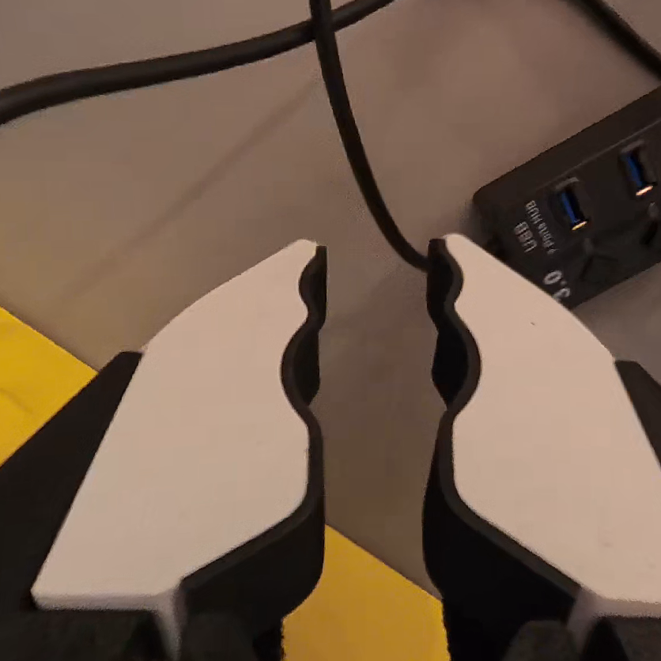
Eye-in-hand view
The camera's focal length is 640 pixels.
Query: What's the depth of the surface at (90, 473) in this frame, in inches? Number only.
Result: 3.1
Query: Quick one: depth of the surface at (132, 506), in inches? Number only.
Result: 2.9
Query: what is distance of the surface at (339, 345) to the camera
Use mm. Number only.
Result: 230
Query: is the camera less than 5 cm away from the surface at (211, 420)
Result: No
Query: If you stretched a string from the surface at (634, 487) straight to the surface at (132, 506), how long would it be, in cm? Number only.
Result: 5.7
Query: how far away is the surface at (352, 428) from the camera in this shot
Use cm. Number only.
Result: 23.9
